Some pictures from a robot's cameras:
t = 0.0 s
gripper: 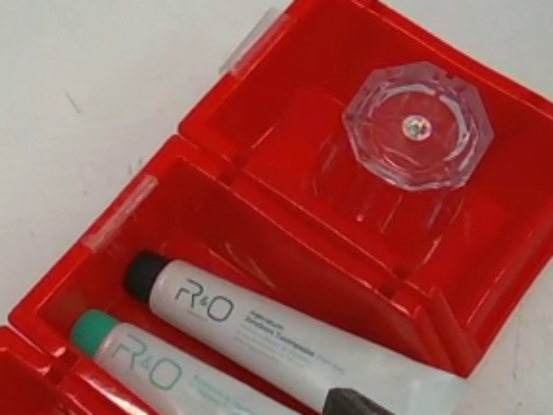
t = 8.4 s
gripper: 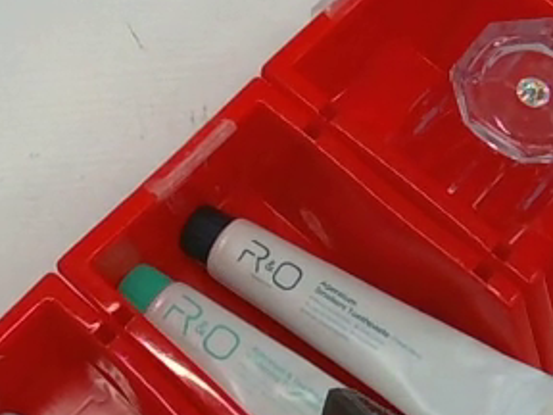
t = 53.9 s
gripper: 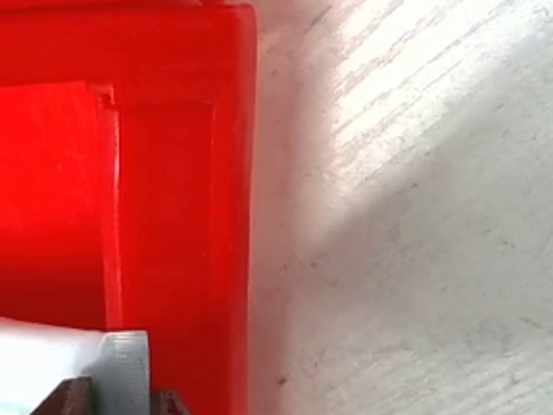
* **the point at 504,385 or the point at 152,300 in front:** the point at 152,300
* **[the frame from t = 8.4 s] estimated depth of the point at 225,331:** 12.7 in
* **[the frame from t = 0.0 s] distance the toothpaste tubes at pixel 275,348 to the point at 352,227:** 2.6 in
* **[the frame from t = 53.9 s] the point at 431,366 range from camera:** 6.5 in
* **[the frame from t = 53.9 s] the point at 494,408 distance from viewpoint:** 6.4 in
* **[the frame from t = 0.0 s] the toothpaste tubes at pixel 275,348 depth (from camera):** 13.9 in
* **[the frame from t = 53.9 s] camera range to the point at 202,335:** 5.3 in
